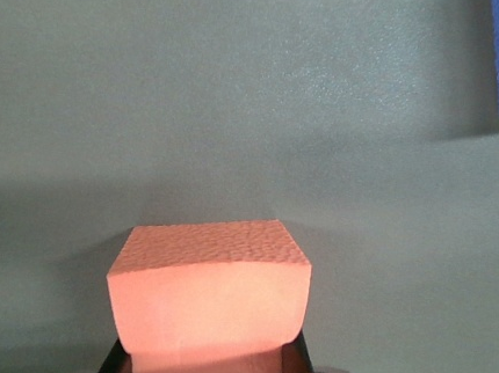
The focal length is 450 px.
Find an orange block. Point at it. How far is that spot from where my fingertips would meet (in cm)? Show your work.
Where the fingertips would meet: pixel (212, 344), depth ≈ 16.4 cm
Orange block: pixel (209, 298), depth ≈ 13.2 cm
Ahead = object depth - fingertip depth = 13.2 - 16.4 = -3.2 cm
Right of the fingertips ≈ 0.1 cm
Down from the fingertips ≈ -2.5 cm
Straight-line distance = sqrt(ahead^2 + right^2 + down^2) = sqrt((-3.2)^2 + 0.1^2 + (-2.5)^2) = 4.1 cm
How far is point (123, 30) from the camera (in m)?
0.18
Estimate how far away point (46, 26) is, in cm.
17.8
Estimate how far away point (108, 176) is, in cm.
18.6
